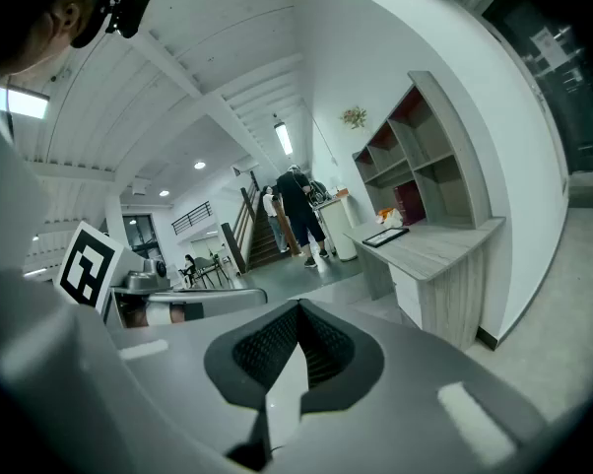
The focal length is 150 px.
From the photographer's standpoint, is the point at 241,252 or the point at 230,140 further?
the point at 241,252

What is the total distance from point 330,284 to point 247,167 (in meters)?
3.961

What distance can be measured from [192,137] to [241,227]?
2331 mm

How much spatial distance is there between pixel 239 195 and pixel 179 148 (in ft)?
6.221

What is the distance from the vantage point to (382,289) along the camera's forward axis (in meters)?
1.229

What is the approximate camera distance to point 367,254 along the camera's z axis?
3.952 ft

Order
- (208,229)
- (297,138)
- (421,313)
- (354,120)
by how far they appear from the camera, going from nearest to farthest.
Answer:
(421,313), (354,120), (297,138), (208,229)

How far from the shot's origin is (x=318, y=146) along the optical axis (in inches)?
98.16

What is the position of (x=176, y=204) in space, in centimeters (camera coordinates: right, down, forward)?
(-388.4, -101.5, 403.9)

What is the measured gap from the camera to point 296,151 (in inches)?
141.75

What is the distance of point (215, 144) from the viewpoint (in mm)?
2727

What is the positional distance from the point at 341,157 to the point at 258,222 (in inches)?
111.32

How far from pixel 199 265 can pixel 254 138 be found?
300.6 centimetres

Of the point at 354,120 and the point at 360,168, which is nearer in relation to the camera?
the point at 354,120

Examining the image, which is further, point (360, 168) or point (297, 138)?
point (297, 138)

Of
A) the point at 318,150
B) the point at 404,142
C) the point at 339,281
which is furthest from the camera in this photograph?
the point at 318,150

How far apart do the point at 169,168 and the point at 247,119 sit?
2.323 meters

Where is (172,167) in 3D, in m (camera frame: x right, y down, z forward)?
(-2.965, -1.632, 2.764)

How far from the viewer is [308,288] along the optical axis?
1527 mm

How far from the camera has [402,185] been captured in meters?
0.668

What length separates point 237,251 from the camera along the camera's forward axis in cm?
342.1

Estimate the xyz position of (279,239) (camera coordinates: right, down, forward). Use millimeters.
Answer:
(-382, 66, 3282)

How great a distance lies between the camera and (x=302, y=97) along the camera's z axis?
1.838 metres
